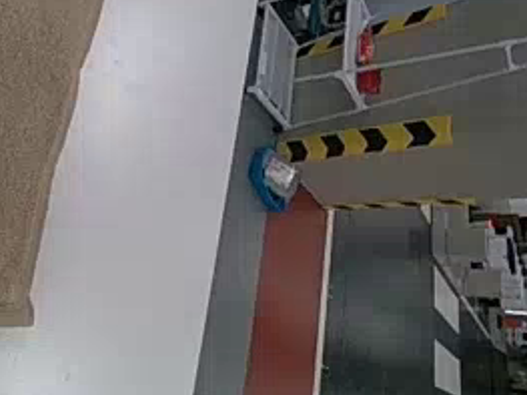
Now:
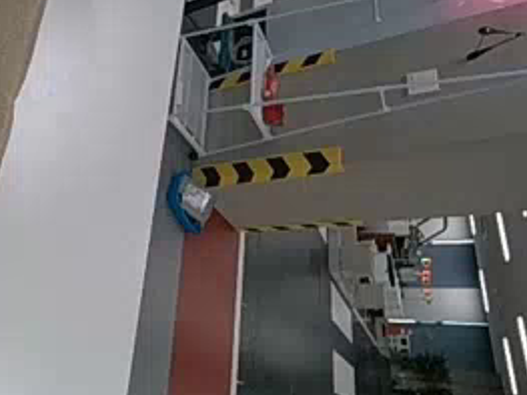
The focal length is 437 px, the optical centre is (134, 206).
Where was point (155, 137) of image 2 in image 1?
[231, 105]
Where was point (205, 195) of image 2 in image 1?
[290, 170]
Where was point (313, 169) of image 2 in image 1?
[415, 141]
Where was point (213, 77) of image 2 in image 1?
[301, 43]
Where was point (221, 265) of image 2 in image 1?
[307, 245]
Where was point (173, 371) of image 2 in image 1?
[253, 352]
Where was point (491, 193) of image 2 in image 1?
out of view
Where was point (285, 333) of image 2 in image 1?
[378, 319]
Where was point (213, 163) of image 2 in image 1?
[299, 136]
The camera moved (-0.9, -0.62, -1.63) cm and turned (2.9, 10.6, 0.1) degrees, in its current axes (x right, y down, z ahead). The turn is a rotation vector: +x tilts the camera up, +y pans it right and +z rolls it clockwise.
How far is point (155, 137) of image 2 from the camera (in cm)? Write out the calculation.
In image 1: (231, 105)
Lens distortion: small
Without the rotation = (231, 105) rotated by (-2.9, -10.6, -0.1) degrees = (148, 130)
Parallax in x = 148 - 155 = -7 px, too small to triangulate
Depth by eye ≈ 53.8 cm
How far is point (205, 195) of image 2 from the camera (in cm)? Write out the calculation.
In image 1: (290, 170)
Lens distortion: small
Without the rotation = (290, 170) rotated by (-2.9, -10.6, -0.1) degrees = (203, 193)
Parallax in x = 203 - 205 = -2 px, too small to triangulate
Depth by eye ≈ 231.9 cm
